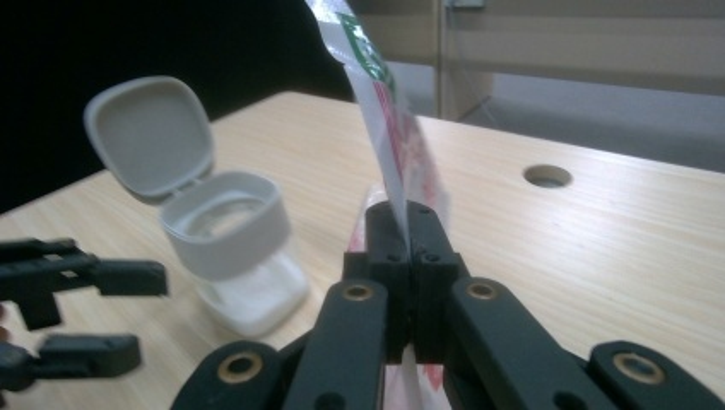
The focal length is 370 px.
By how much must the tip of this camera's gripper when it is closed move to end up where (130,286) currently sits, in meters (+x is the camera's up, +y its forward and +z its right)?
(-0.044, 0.116, -0.151)

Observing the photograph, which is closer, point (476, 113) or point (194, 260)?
point (194, 260)

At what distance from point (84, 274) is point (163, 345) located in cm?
10.1

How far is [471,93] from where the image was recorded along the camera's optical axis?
202.3 centimetres

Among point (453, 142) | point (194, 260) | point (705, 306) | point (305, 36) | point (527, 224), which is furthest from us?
point (305, 36)

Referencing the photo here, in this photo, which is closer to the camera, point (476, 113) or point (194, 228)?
point (194, 228)

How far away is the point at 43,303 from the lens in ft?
0.70

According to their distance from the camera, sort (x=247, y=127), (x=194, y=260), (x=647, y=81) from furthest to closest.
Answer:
1. (x=647, y=81)
2. (x=247, y=127)
3. (x=194, y=260)

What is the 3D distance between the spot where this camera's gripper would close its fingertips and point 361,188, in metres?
0.32

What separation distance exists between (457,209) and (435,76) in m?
1.57

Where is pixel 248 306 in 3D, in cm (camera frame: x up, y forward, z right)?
(-7.5, 27.1, -8.3)

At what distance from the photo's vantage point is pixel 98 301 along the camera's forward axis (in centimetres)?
33.7

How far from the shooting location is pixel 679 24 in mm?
1218

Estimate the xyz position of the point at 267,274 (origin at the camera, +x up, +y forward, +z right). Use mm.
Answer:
(-49, 263, -66)

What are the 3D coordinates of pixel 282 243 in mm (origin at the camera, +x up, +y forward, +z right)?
(-27, 263, -55)

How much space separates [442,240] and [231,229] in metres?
0.17

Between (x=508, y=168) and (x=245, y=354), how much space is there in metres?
0.43

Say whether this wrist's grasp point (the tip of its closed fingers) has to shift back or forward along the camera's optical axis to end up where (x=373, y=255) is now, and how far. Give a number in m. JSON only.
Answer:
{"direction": "back", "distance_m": 0.031}

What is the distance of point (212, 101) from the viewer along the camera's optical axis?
105.0cm

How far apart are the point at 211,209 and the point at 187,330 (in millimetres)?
103

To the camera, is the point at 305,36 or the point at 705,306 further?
the point at 305,36

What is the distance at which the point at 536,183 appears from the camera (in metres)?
0.41

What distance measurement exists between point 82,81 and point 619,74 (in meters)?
1.70

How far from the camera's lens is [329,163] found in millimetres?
493

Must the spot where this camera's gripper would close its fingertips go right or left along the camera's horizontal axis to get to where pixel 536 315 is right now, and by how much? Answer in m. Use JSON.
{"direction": "right", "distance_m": 0.119}

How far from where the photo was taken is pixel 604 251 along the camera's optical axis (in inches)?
12.33

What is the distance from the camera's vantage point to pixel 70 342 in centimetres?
17.4
